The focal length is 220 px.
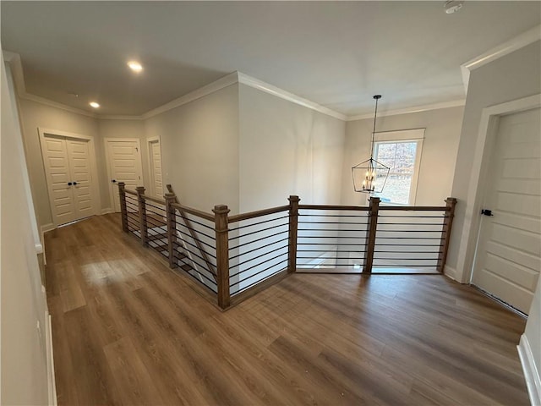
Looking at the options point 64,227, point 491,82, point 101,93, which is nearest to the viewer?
point 491,82

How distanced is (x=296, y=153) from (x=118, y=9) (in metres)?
2.93

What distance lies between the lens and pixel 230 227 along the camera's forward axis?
11.7ft

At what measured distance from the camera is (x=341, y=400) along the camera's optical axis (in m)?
1.38

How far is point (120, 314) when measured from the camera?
6.81ft

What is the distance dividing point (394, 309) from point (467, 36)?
272 cm

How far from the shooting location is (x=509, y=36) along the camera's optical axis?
2.09 metres

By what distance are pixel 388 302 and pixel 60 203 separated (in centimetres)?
625

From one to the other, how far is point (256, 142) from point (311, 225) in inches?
93.3

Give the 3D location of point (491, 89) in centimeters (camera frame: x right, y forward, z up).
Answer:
(239, 238, 123)

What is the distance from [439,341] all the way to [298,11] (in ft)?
9.65

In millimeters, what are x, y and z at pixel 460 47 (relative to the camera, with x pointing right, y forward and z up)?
(1969, 2287, 1610)

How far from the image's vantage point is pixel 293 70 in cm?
287

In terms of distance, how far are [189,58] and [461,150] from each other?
3.48m

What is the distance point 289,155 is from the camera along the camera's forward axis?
3.94 m

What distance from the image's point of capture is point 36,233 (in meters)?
2.99

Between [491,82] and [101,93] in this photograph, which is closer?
[491,82]

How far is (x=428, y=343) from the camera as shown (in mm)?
1795

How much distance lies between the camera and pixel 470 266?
2654 millimetres

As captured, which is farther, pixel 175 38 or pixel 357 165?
pixel 357 165

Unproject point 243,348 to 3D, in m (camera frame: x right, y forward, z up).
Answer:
(-0.22, 1.73, -1.14)

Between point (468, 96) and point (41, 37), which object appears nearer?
point (41, 37)

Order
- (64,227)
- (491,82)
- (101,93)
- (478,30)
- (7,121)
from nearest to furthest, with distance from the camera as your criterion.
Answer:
(7,121) < (478,30) < (491,82) < (101,93) < (64,227)
